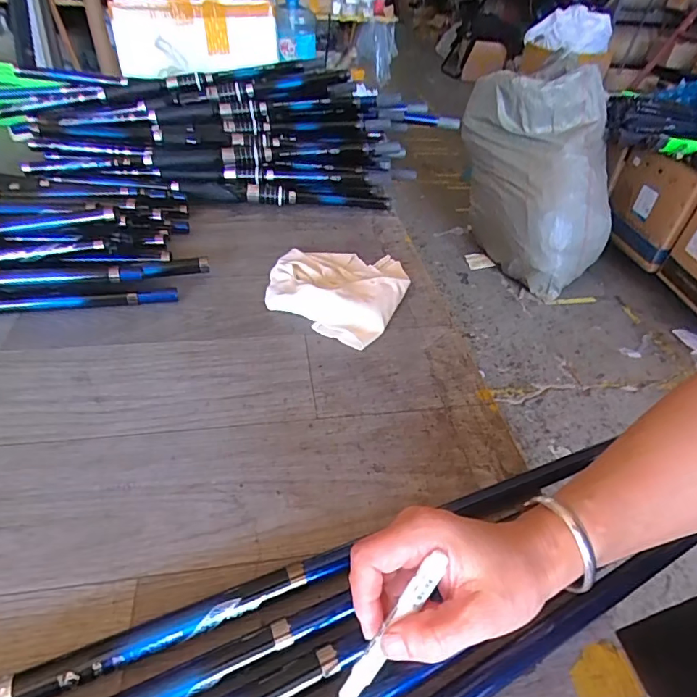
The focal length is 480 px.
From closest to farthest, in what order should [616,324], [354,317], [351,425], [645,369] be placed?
[351,425] < [354,317] < [645,369] < [616,324]

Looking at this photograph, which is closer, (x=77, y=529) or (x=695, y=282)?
(x=77, y=529)

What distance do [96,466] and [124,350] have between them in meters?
0.14

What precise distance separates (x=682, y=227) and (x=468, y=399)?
1.91m

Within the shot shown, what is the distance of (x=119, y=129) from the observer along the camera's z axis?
728mm

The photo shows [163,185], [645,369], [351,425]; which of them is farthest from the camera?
[645,369]

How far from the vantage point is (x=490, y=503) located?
1.233ft

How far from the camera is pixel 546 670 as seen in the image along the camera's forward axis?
0.30m

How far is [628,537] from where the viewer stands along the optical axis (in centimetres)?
29.0

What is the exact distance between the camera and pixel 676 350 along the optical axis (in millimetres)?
1794

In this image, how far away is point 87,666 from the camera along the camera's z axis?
0.27m

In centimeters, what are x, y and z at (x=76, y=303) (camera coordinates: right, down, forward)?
(-30.2, -5.0, 52.8)

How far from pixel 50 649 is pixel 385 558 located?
0.22 m

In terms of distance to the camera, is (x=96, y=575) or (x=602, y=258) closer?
(x=96, y=575)

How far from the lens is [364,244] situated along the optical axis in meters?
0.69

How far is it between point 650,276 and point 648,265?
0.08 m

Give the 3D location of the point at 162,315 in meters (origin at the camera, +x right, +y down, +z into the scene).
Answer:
(-0.212, -0.038, 0.543)

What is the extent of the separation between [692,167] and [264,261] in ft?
6.15

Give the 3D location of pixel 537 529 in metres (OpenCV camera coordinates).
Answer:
(0.114, 0.110, 0.287)

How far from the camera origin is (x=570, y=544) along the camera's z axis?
0.28 m

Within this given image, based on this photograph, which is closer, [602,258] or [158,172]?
[158,172]

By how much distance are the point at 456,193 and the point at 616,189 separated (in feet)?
2.95

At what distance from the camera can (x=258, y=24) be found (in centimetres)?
95.8
